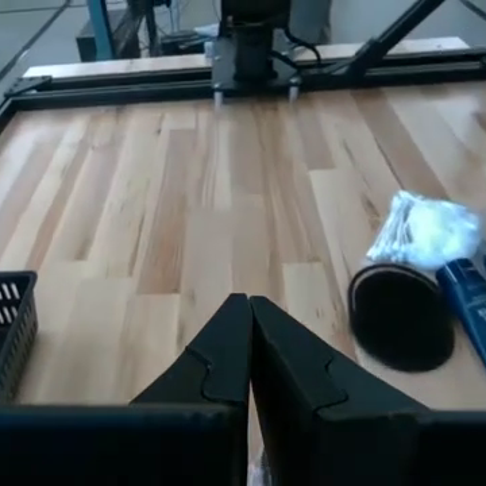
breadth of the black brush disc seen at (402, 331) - 0.074 m.
